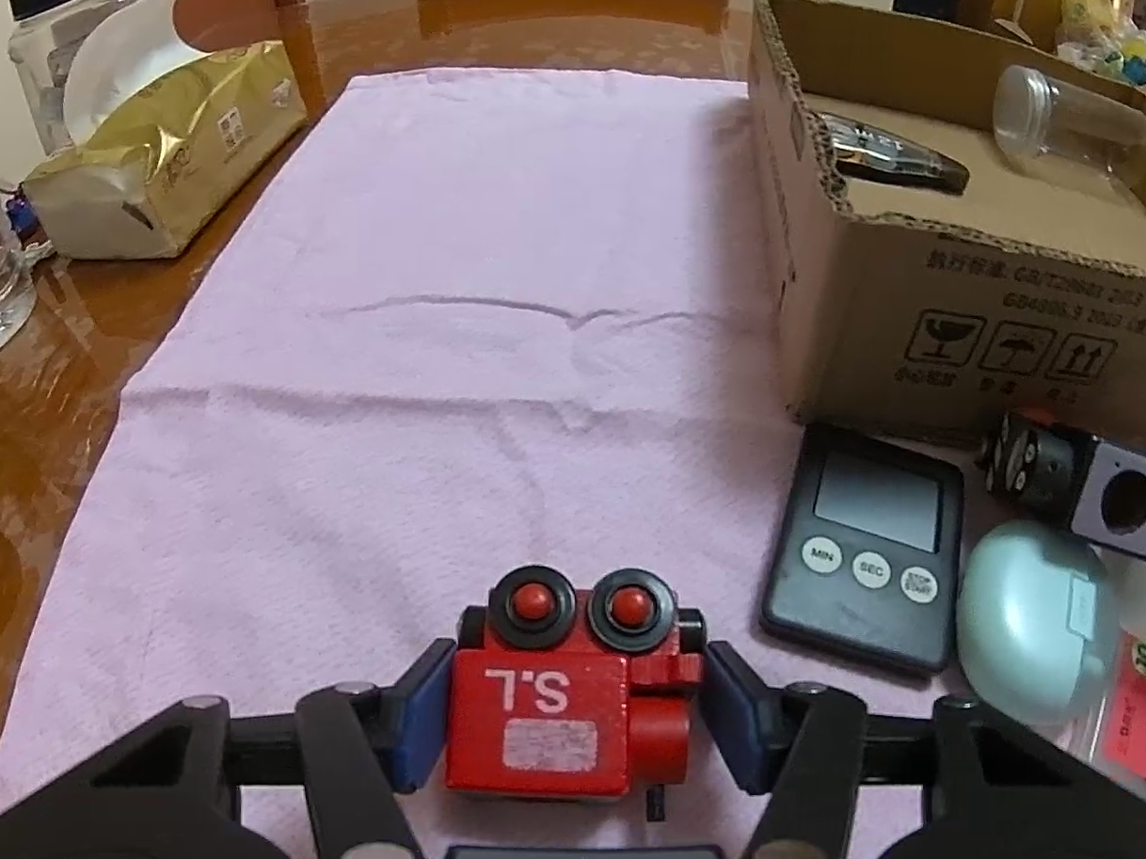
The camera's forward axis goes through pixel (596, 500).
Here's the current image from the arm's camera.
<question>If the camera's axes are x right, y down, z forward, what are the coordinates of the gold tissue pack relative to the camera, in mm?</question>
<answer>(-181, -150, 246)</answer>
<question>position of the red toy wrt camera, x right, y down, z forward, units mm?</question>
<answer>(-2, 38, 130)</answer>
